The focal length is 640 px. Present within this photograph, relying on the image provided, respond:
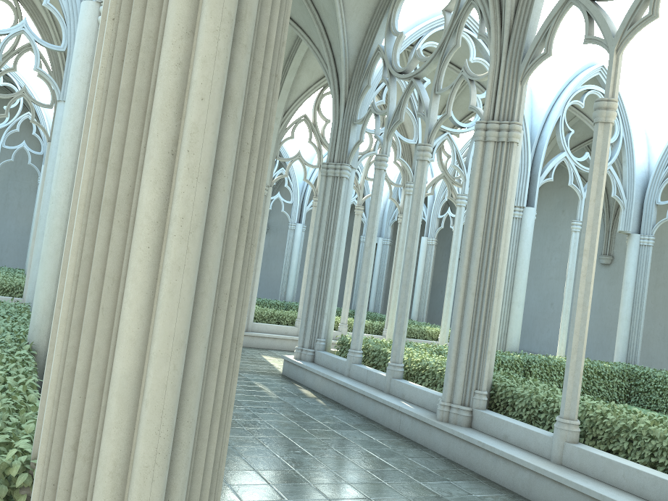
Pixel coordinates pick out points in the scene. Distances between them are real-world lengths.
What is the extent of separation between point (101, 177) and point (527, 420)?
6.28 m

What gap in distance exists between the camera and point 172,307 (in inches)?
87.9

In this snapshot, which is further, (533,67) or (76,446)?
(533,67)

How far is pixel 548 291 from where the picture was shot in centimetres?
2400

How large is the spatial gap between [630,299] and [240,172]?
1519cm

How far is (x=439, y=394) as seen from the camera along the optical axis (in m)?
8.39

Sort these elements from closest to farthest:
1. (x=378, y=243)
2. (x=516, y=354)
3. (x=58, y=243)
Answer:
(x=58, y=243) → (x=516, y=354) → (x=378, y=243)

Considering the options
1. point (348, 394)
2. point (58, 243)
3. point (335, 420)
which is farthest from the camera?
point (348, 394)

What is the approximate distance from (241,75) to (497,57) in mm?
6346

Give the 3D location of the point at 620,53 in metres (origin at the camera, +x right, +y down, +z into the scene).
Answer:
(2.95, -2.03, 6.61)

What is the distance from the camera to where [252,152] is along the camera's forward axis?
2.58 m

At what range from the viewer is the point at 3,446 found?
3031 mm

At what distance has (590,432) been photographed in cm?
653

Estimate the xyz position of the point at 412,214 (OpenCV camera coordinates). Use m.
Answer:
(1.16, -0.52, 9.49)

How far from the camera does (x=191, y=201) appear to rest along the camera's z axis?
2.26 meters

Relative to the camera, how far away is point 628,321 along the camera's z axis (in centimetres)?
1556

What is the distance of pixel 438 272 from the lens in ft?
100

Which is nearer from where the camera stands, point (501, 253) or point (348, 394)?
point (501, 253)

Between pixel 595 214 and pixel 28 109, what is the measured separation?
23.7 metres

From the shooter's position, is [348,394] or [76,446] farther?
[348,394]

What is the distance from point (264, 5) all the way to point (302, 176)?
24043 mm

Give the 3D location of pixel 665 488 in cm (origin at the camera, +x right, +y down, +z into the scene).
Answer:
(276, 198, 530)

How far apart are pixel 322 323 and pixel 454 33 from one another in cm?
548
